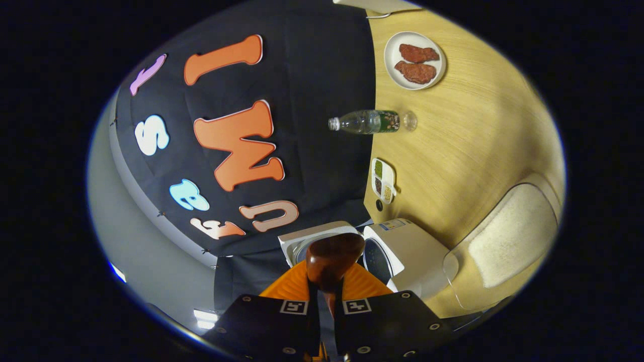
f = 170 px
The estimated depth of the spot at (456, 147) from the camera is 0.24 m.
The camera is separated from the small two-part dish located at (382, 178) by 0.60 m.
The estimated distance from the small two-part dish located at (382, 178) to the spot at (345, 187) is 0.23 m.
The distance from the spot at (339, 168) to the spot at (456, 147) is 0.51 m.
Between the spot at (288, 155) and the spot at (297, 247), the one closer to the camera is the spot at (297, 247).
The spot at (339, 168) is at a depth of 0.71 m.
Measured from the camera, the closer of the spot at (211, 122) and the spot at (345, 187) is the spot at (211, 122).
